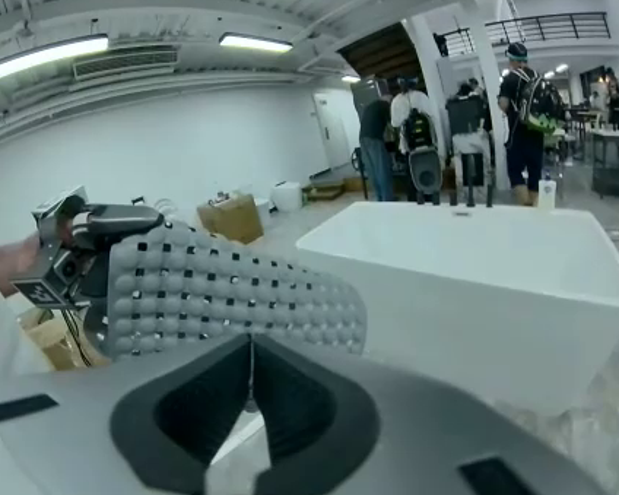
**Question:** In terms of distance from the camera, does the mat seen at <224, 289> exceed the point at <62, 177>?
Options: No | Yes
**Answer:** No

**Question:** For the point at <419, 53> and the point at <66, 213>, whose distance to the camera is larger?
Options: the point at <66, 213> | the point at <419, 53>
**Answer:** the point at <419, 53>

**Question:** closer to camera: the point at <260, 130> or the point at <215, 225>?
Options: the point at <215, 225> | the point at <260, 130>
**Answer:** the point at <215, 225>

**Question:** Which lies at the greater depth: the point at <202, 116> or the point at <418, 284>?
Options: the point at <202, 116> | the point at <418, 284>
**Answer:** the point at <202, 116>

